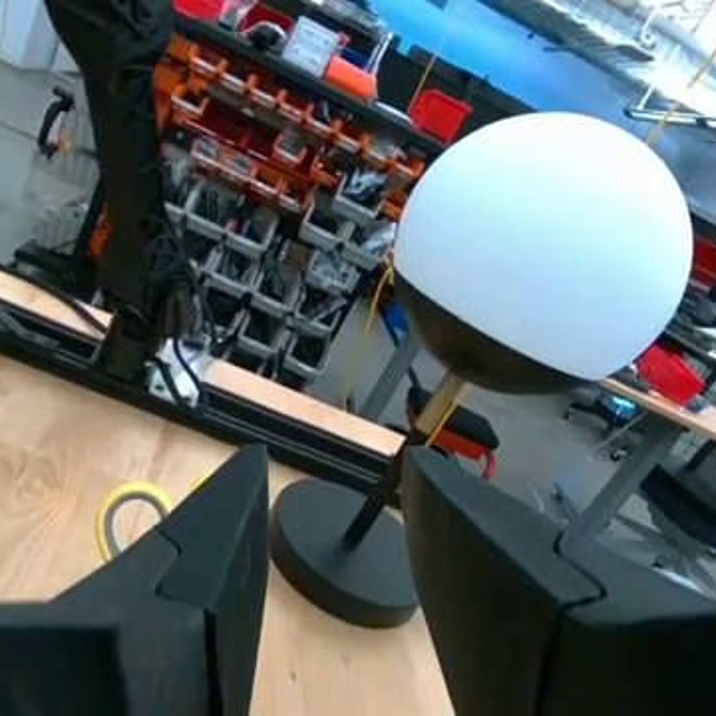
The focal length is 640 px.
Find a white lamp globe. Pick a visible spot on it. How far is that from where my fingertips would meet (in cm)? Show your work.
Where the fingertips would meet: pixel (331, 471), depth ≈ 10.9 cm
White lamp globe: pixel (541, 247), depth ≈ 39.8 cm
Ahead = object depth − fingertip depth = 39.8 − 10.9 = 28.9 cm
Right of the fingertips ≈ 16.0 cm
Down from the fingertips ≈ -9.0 cm
Straight-line distance = √(ahead² + right² + down²) = √(28.9² + 16.0² + (-9.0)²) = 34.2 cm
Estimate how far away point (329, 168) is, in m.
2.147
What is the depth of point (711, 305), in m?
3.648
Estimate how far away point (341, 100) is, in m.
2.063
